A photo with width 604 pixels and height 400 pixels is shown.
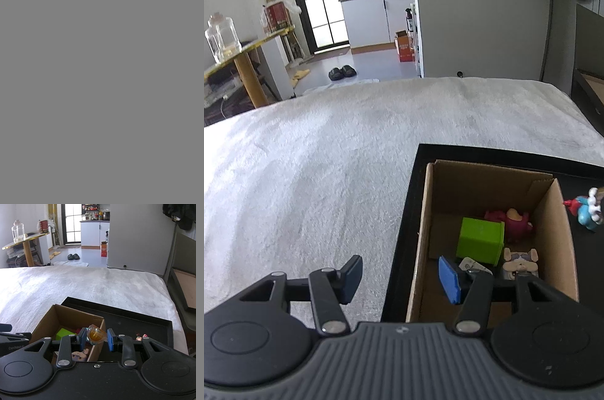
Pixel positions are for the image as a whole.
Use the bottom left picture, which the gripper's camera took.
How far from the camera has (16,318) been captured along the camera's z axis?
36.1cm

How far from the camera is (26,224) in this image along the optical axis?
3.834 feet

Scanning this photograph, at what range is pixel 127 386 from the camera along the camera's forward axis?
39 mm

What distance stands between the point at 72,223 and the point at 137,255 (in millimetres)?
2174

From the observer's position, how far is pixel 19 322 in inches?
13.69

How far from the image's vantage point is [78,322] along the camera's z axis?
0.982 feet

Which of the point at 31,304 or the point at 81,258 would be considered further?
the point at 81,258

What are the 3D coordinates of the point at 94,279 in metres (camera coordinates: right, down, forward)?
(-0.016, -0.118, 0.586)

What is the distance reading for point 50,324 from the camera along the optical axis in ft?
0.951

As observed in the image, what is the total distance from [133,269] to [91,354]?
5.019ft

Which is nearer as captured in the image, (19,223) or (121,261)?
(19,223)

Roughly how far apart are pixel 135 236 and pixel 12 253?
1.722 m

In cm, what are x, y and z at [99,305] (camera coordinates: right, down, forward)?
(0.6, 1.1, 38.5)

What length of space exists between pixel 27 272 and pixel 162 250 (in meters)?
1.561

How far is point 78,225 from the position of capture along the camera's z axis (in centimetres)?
244.6

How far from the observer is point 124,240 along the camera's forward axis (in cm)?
126.9

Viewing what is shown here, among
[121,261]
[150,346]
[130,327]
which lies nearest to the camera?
[150,346]
